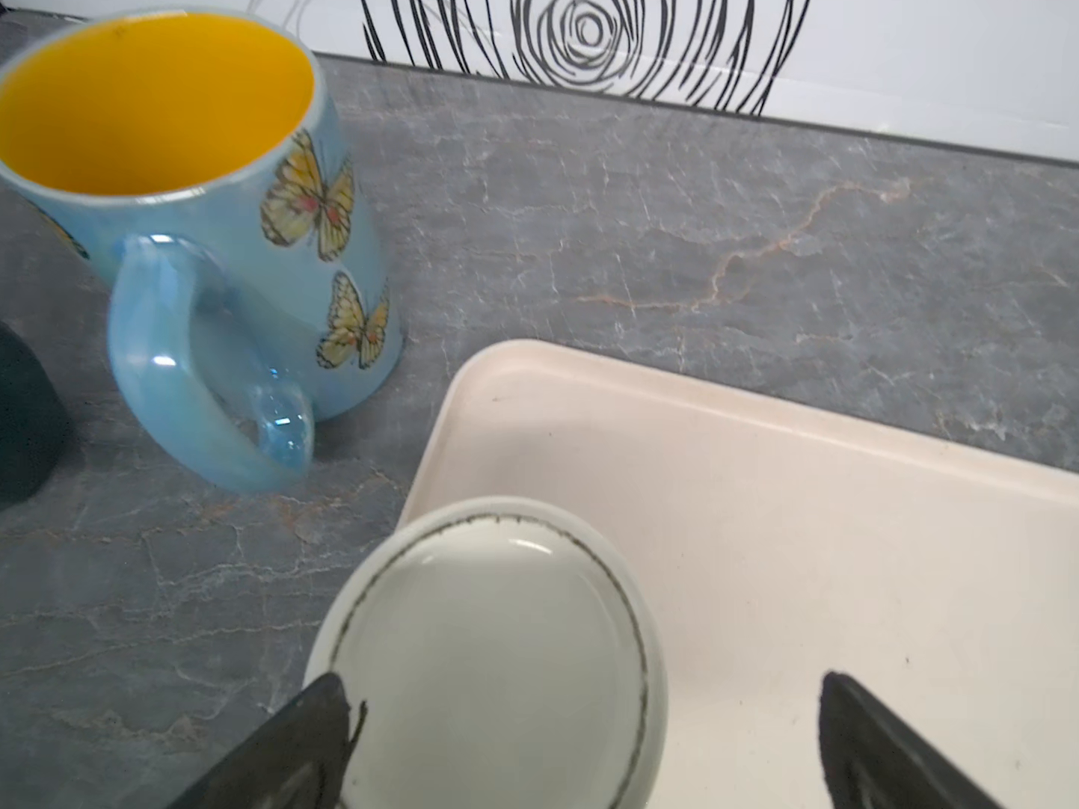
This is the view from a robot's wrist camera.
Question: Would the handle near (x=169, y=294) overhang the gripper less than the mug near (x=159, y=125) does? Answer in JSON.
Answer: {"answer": "yes"}

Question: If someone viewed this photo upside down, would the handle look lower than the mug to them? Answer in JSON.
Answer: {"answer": "no"}

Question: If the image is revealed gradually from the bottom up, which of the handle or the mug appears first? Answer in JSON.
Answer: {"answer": "the handle"}

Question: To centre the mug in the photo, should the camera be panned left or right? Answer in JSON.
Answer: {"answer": "left"}

